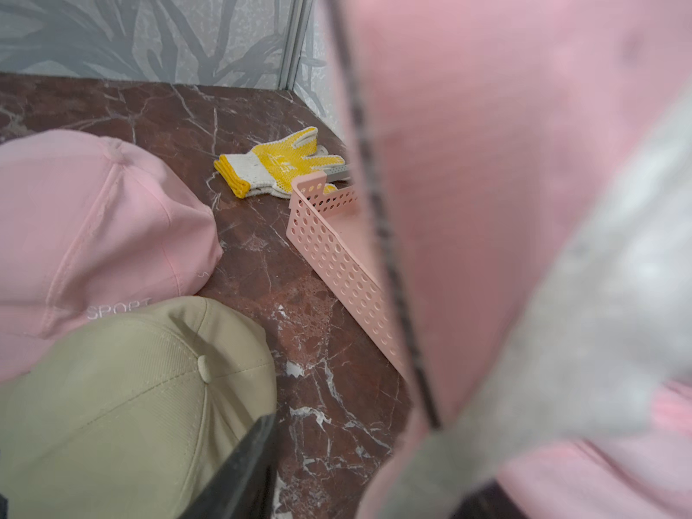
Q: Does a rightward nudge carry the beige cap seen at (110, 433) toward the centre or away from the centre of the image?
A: toward the centre
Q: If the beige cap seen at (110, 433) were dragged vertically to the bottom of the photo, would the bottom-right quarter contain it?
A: no
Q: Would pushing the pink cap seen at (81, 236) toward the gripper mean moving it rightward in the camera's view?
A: yes
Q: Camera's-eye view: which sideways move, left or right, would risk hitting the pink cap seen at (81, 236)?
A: left
